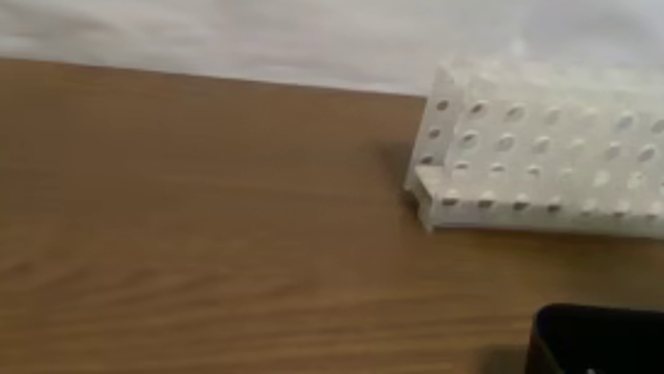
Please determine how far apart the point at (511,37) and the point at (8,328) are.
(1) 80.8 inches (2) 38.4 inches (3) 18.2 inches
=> 3
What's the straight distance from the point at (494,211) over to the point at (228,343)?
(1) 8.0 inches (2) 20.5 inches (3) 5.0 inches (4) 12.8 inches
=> 1
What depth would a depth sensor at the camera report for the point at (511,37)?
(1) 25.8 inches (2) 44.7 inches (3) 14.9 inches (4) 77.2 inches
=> 1
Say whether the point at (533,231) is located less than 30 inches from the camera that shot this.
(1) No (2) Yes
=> 2
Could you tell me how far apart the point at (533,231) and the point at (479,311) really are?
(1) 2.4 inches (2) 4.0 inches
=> 2
